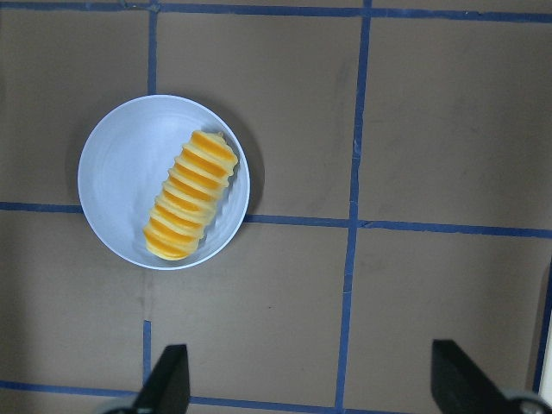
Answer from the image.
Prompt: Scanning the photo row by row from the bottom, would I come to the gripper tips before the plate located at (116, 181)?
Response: Yes.

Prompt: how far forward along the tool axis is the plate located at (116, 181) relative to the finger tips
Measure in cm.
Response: Approx. 32.9 centimetres.

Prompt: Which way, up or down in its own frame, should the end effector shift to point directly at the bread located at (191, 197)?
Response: Up.

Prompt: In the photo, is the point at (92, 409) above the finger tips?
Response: No.

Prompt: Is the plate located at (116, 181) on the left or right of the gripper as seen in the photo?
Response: Left.

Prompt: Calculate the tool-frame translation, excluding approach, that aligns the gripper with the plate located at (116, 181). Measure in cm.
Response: 20.6 centimetres left and 5.2 centimetres up.

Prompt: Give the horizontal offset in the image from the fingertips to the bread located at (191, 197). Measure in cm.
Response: 10.8 centimetres left.

